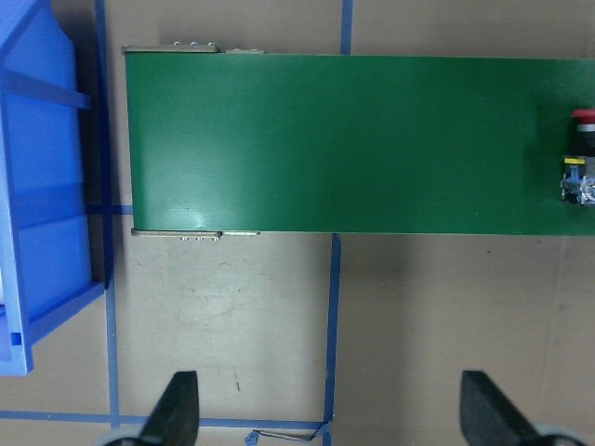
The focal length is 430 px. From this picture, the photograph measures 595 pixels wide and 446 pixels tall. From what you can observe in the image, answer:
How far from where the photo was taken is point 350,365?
0.47 meters

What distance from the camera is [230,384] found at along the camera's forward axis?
0.48 meters

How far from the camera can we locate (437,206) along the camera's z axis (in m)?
0.38

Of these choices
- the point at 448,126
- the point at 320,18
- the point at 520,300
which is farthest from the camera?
the point at 520,300

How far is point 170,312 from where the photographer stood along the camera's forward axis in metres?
0.47

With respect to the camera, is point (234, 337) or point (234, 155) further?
point (234, 337)

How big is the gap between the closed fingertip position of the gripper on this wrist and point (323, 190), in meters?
0.23

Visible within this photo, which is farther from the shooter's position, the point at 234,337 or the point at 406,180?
the point at 234,337

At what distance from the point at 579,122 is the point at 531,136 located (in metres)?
0.04

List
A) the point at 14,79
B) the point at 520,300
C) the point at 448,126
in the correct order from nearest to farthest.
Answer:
1. the point at 14,79
2. the point at 448,126
3. the point at 520,300

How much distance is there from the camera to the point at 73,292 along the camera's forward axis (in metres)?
0.42

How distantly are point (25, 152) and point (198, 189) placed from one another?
0.443ft

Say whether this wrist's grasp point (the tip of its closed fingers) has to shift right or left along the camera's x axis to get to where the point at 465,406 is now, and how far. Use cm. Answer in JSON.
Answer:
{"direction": "right", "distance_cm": 4.2}

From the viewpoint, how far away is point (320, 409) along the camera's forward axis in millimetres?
483

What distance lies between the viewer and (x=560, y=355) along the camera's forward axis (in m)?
0.47

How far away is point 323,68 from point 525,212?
0.21 m

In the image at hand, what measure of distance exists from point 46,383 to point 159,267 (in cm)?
18.8

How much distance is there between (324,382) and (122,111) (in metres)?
0.36

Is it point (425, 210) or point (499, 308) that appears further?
point (499, 308)

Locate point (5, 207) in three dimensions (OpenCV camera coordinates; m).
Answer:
(-0.211, -0.012, 0.308)

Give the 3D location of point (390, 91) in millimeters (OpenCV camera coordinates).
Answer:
(76, -112, 363)

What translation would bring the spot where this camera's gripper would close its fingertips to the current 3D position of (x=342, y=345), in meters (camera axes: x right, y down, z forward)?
(0.034, 0.074, 0.311)

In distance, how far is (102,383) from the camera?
0.48 metres

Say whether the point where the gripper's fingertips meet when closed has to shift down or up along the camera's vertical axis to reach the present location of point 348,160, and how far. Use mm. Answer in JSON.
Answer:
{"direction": "up", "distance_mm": 113}

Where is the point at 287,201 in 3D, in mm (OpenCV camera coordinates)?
(-11, -21, 377)

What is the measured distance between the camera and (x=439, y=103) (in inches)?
14.37

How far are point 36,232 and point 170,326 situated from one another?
0.564 ft
